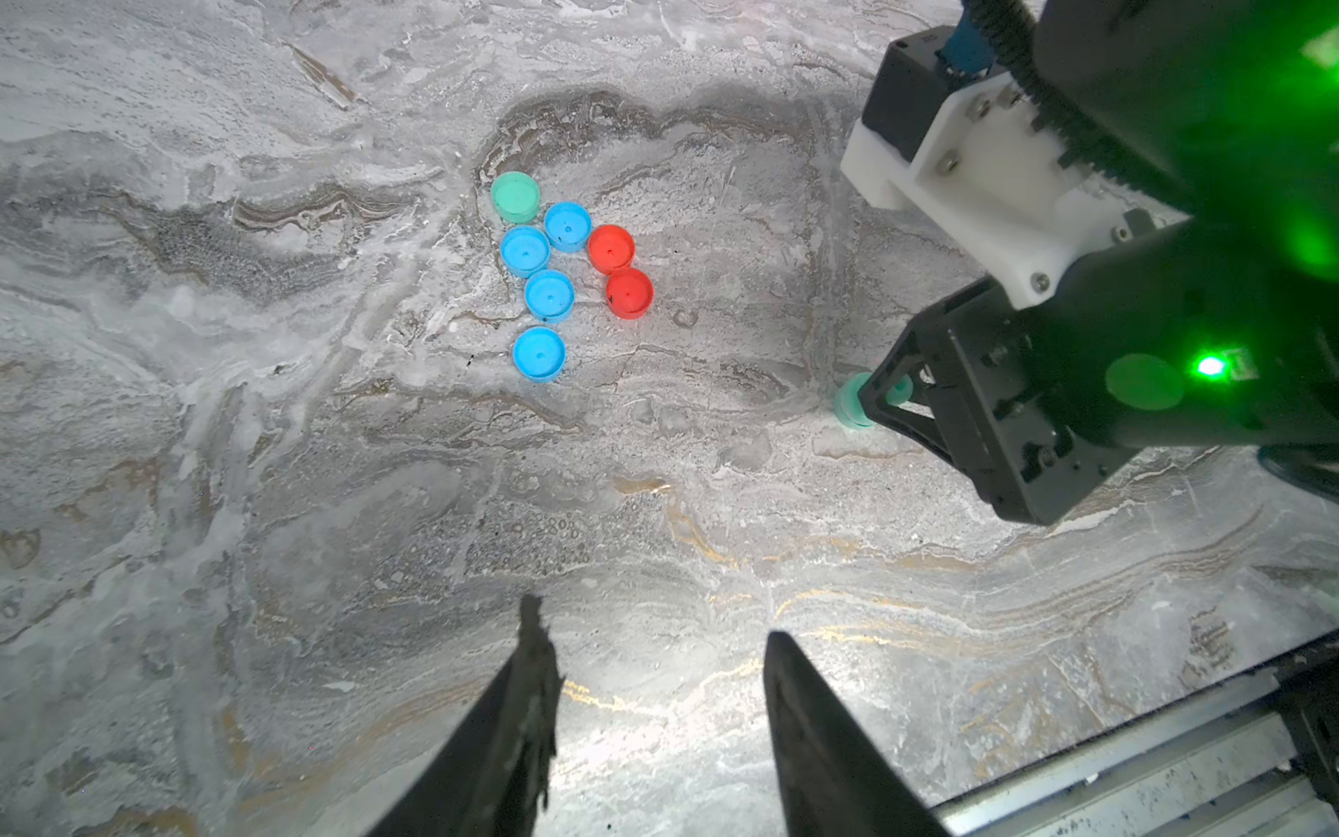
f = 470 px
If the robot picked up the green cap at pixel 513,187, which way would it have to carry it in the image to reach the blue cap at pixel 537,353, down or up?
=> down
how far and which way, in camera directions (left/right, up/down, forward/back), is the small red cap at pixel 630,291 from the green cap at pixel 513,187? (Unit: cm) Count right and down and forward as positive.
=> (6.5, 5.6, -0.5)
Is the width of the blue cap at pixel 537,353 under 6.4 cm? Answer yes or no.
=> yes
